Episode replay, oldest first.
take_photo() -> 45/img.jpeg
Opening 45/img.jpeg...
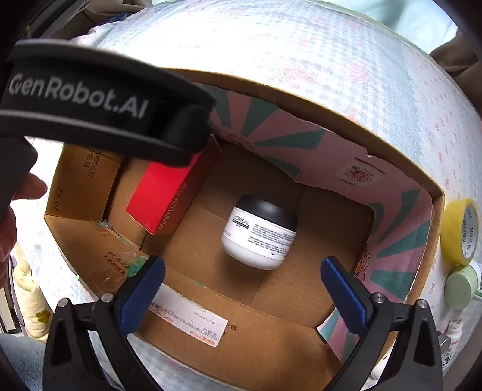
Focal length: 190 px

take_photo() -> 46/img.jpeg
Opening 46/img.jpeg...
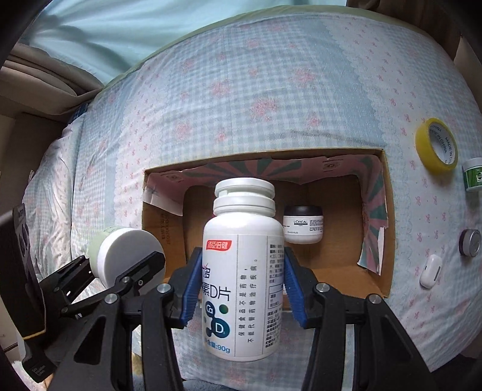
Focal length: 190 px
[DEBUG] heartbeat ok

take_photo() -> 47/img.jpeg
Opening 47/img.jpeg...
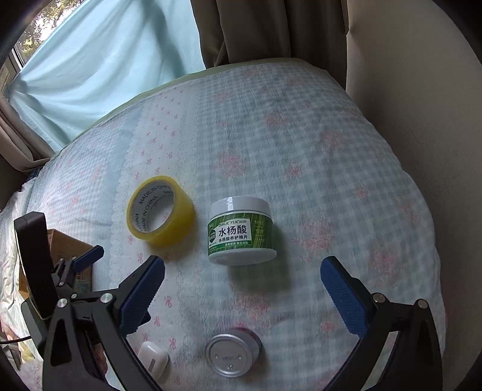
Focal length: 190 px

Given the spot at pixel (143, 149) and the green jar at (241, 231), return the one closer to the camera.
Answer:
the green jar at (241, 231)
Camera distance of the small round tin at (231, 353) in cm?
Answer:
12.8 centimetres
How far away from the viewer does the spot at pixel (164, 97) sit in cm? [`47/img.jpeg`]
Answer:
40.1 centimetres
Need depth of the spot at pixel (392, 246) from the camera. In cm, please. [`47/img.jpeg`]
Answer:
15.9 centimetres
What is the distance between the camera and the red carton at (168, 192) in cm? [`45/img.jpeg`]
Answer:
14.7 centimetres
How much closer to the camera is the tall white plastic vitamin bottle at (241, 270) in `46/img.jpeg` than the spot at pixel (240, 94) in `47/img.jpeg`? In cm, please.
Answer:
24.4 centimetres
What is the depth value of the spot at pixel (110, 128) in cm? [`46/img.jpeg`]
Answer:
44.1 centimetres
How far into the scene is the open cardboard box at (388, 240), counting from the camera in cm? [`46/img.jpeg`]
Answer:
14.1 centimetres
